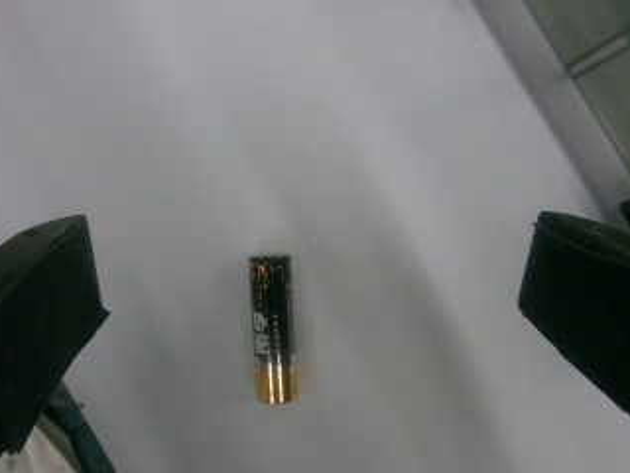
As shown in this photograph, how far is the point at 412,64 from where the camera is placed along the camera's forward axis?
148 mm

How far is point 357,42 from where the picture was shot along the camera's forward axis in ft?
0.484

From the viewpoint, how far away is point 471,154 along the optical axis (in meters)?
0.150

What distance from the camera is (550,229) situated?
0.277ft

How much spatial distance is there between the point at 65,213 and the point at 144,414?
7.9cm

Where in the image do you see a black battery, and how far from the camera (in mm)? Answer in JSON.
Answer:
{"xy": [272, 330], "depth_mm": 138}

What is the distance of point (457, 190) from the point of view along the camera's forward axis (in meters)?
0.150

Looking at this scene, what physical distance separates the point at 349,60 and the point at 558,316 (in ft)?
0.342

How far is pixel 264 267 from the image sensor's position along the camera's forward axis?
0.138 metres

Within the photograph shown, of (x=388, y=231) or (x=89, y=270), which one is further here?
(x=388, y=231)

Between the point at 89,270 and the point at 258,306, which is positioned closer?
the point at 89,270

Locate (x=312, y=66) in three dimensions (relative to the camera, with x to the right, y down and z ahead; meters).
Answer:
(-0.001, -0.059, 0.148)

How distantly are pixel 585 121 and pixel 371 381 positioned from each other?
0.113 m

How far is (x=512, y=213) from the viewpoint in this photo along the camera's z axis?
0.494ft

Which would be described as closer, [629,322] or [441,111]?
[629,322]

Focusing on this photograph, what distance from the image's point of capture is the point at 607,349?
0.075 meters

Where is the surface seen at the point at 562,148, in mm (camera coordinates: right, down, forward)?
(82, -29, 150)

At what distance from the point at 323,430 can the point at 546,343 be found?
8.2 centimetres
